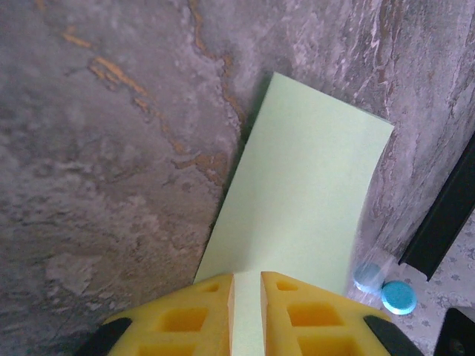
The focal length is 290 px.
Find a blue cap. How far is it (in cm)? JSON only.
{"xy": [398, 296], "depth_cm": 39.7}
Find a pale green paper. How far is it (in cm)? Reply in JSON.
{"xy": [289, 216], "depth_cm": 9.2}
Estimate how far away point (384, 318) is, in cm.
6.1
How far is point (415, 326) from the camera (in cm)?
59.1
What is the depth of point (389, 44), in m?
0.099
